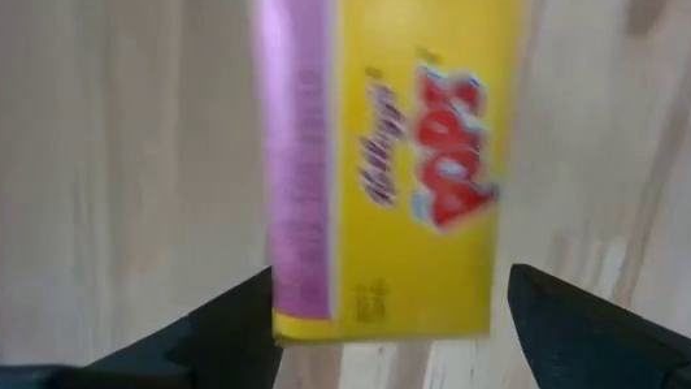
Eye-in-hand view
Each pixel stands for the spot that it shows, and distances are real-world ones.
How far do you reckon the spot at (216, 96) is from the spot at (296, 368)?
13.3 cm
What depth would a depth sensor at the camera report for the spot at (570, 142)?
18.7 cm
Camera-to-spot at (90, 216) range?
19.1 cm
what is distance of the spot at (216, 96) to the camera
18.2 cm
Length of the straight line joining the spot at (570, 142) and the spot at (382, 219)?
15.8 cm
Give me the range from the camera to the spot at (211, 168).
18.8 cm
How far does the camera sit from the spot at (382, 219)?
6.6 cm
